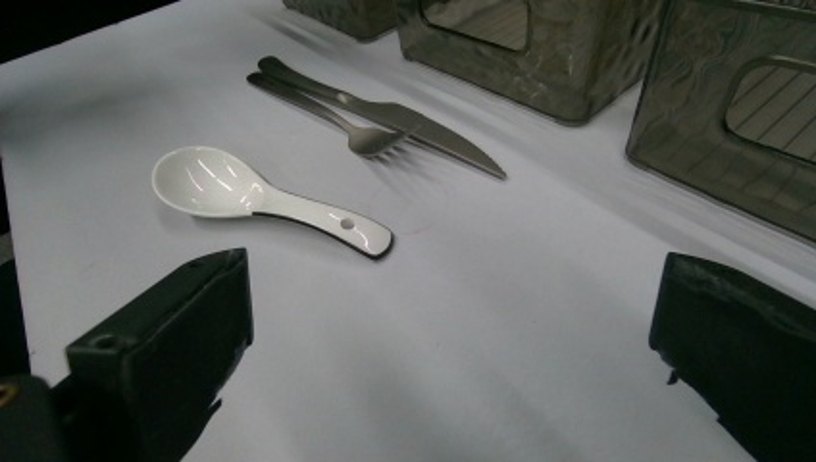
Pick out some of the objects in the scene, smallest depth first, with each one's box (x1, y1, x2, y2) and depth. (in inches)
- clear gray plastic bin: [627, 0, 816, 241], 6.0 in
- clear gray plastic bin: [395, 0, 662, 125], 7.8 in
- white spoon: [152, 146, 393, 258], 8.7 in
- silver fork: [246, 73, 408, 160], 9.3 in
- silver knife: [258, 56, 506, 179], 9.3 in

